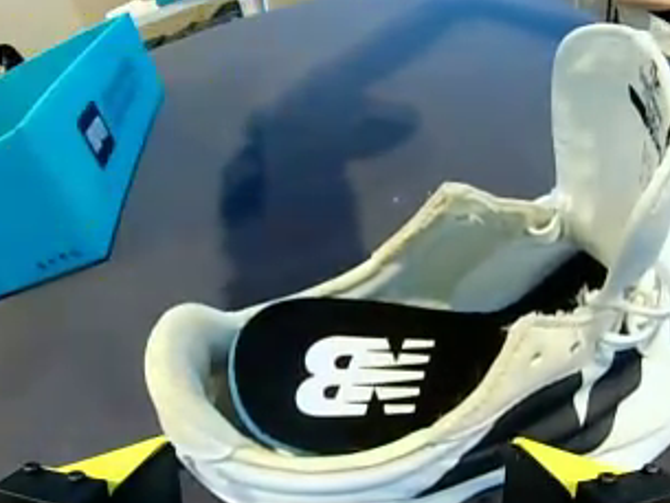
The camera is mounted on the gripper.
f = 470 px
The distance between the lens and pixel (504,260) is 0.16 m.
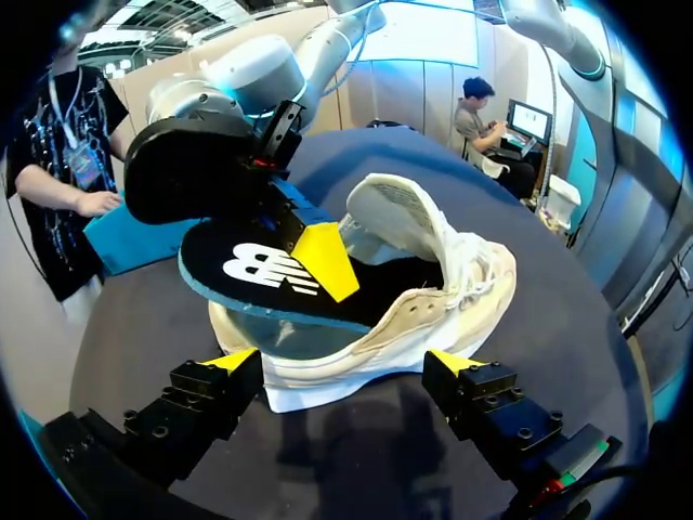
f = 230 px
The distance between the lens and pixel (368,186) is 0.12 m.
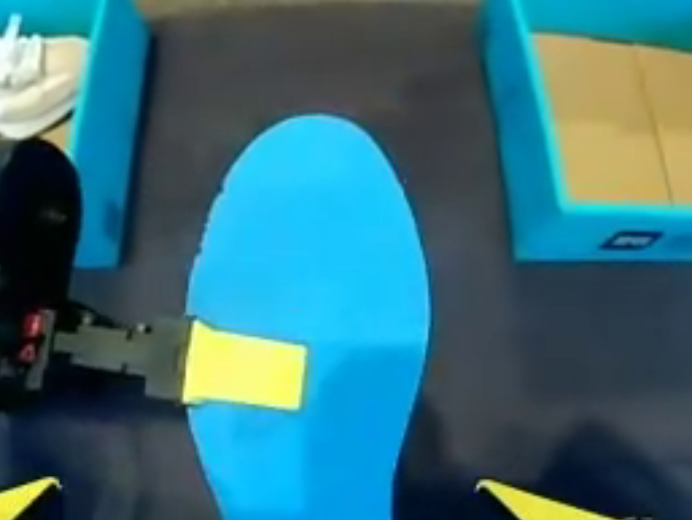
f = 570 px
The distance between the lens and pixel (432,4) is 0.66 m.
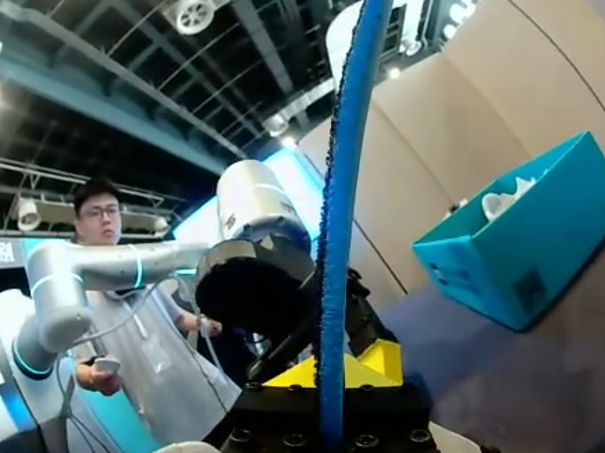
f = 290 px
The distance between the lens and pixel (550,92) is 1.32 m.
